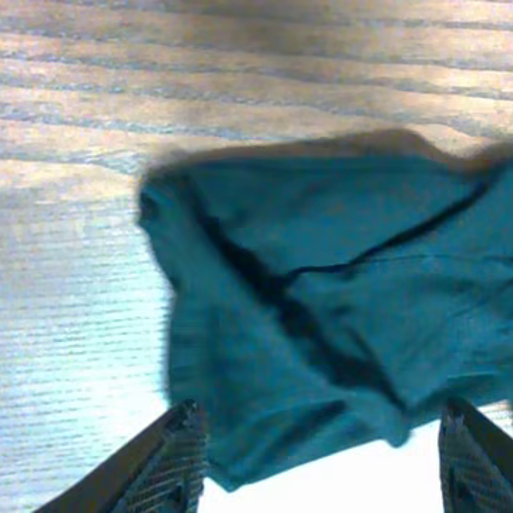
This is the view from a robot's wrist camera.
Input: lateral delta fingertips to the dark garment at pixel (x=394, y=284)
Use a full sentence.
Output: I need to move sideways to line up with the dark garment, and the move is 3.8 centimeters right.
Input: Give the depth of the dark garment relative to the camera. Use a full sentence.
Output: Judging by eye, the dark garment is 21.7 centimeters from the camera.
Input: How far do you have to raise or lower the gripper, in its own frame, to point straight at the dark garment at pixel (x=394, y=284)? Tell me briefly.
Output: Go 3.5 centimeters down.
